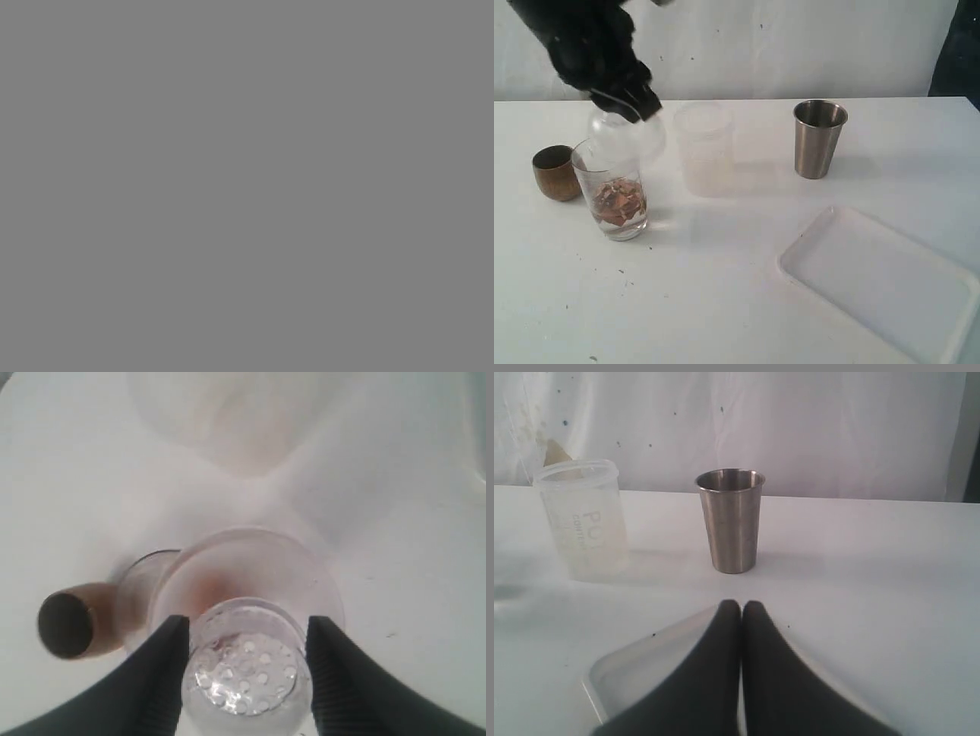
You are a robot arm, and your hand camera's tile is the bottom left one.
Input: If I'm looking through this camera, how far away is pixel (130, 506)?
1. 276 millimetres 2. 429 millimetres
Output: 2.
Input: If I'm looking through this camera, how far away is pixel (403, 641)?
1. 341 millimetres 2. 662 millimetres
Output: 1.
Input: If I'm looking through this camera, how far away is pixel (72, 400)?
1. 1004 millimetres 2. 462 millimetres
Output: 2.
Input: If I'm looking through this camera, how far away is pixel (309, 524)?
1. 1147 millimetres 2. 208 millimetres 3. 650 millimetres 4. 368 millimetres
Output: 4.
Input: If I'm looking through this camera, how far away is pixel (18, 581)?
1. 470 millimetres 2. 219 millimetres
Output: 1.
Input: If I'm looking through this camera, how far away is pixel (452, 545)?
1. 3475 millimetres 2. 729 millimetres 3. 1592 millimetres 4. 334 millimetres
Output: 4.
